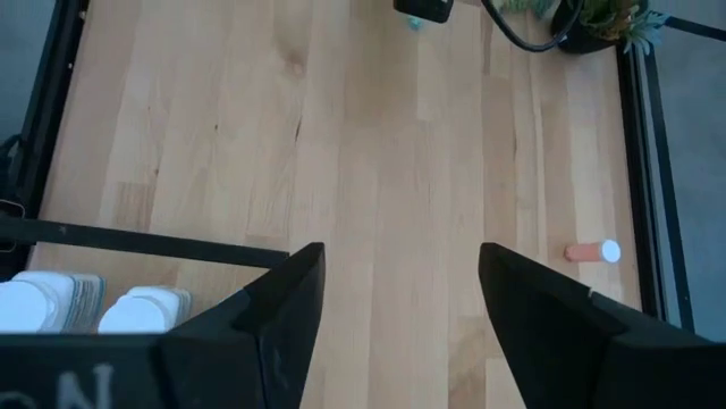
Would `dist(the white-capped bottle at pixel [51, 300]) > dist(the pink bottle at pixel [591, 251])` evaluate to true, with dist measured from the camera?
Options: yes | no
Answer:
no
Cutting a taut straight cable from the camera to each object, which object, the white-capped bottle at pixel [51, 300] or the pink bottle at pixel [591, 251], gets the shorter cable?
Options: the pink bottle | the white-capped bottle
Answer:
the white-capped bottle
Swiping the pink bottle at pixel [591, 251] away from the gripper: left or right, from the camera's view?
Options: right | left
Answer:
right
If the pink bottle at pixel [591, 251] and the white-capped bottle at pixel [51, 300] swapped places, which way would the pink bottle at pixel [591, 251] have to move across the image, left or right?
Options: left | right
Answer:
left
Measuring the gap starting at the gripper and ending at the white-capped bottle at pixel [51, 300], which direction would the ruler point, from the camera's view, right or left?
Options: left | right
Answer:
left
